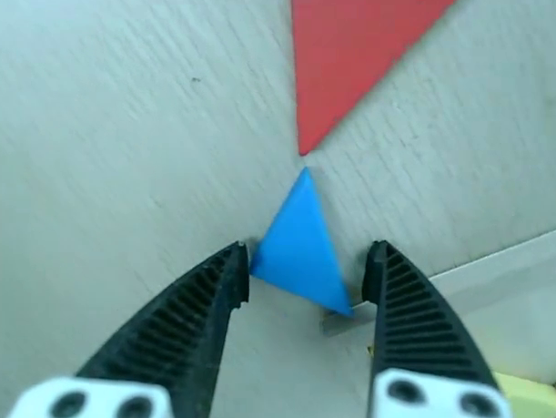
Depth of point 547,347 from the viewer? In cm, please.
Maybe 13.7 cm.

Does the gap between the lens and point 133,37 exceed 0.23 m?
no

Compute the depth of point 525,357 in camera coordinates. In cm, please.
Approximately 13.9 cm.

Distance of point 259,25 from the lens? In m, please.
The camera is 0.096 m from point 259,25.

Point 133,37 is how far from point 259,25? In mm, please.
Around 30 mm, point to point.

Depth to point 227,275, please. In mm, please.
109 mm, roughly.

